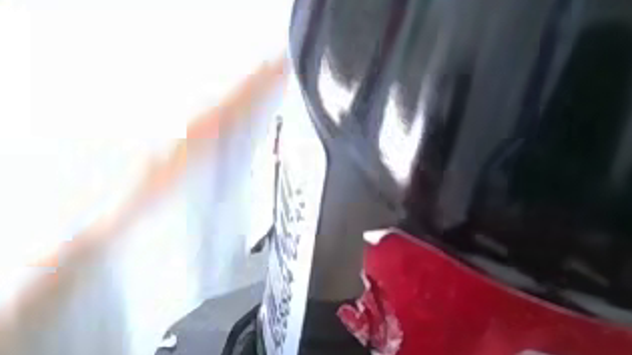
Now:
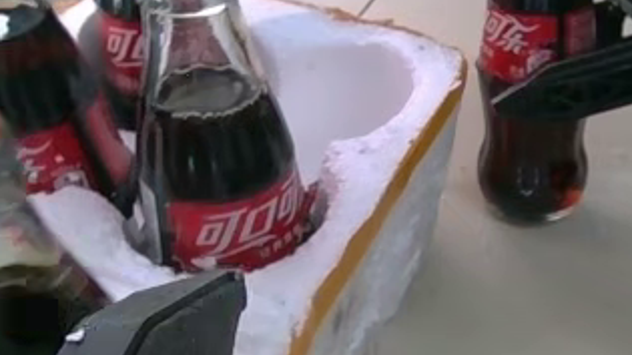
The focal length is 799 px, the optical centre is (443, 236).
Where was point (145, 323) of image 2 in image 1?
on the gripper
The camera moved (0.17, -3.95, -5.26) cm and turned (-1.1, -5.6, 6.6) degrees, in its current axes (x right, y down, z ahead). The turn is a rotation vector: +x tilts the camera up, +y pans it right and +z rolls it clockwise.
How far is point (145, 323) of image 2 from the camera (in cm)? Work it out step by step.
In image 1: it moves with the camera, so can't triangulate
Estimated depth ≈ 7.7 cm
